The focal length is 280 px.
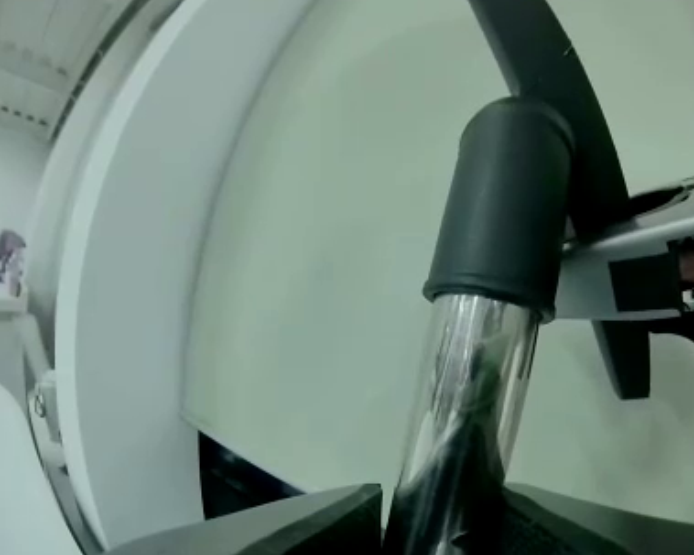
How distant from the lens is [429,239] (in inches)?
9.75

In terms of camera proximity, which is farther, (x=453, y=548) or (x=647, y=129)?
(x=647, y=129)

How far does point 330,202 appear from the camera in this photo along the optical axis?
0.318 m

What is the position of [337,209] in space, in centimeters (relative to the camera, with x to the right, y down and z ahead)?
(-1.1, -7.3, 31.0)

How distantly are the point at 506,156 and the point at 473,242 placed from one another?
28 millimetres

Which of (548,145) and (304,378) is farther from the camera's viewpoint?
(304,378)

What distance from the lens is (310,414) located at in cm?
27.1

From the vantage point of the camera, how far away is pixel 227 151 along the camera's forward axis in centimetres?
45.4

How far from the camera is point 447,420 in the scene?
59mm

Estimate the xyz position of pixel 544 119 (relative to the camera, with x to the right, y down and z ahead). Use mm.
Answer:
(55, -52, 69)

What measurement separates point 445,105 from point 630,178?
0.198 meters

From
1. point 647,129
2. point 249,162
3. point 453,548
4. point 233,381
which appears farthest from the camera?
point 249,162

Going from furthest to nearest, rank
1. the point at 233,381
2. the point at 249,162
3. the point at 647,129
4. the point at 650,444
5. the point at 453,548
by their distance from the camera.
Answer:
the point at 249,162
the point at 233,381
the point at 647,129
the point at 650,444
the point at 453,548

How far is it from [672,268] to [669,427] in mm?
200

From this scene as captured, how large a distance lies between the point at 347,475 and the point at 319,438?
0.157 feet

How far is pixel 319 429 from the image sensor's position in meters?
0.262

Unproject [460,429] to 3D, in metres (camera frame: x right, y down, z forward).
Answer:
(0.027, 0.037, 0.057)

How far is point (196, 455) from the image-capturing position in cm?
42.0

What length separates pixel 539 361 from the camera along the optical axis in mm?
174

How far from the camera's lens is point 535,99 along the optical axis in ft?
0.237

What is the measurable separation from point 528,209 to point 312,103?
0.401m

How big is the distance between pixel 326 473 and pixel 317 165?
345 millimetres

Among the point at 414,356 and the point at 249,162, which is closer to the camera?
the point at 414,356
